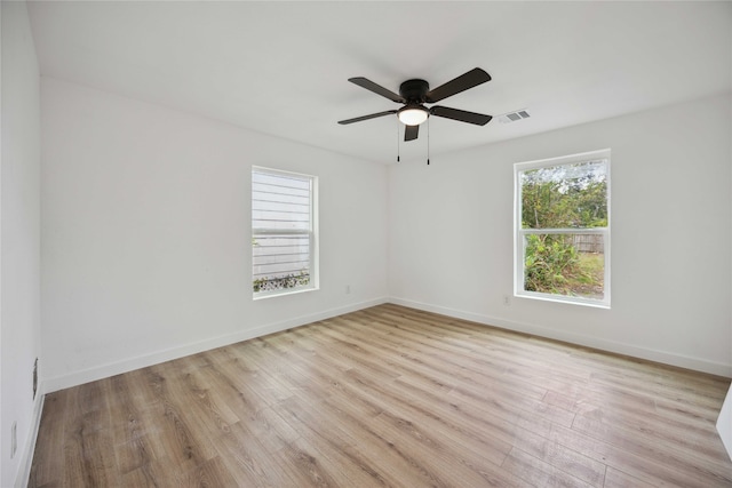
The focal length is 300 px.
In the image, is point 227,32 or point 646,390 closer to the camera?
point 227,32

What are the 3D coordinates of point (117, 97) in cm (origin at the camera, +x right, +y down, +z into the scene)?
(-221, -130, 268)

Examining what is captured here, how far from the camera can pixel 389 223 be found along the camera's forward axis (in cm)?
541

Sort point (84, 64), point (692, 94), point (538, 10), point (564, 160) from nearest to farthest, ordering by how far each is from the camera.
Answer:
point (538, 10), point (84, 64), point (692, 94), point (564, 160)

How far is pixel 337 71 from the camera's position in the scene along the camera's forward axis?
2297 millimetres

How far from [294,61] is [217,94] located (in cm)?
95

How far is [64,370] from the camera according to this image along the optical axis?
2434mm

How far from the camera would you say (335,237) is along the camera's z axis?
15.0 feet

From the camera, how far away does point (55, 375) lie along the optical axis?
239 cm

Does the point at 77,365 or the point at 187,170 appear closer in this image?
the point at 77,365

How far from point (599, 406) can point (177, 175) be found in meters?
4.14

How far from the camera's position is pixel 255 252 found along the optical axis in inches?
148

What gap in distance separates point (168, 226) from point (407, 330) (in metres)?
2.95

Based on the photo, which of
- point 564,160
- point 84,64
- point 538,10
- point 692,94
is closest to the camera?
point 538,10

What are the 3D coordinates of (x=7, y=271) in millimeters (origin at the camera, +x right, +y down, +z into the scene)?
(-1639, 125, 1376)

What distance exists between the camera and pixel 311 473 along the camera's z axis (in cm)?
158

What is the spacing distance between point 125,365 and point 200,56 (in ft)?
8.80

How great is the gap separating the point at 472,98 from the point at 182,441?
3384 mm

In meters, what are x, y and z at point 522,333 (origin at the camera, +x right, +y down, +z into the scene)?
(1.97, 1.12, 3.79)

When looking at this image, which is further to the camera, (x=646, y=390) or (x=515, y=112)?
(x=515, y=112)

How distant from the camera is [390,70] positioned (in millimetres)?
2264

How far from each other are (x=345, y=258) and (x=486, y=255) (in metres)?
2.06

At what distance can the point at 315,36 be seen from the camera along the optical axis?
191 cm
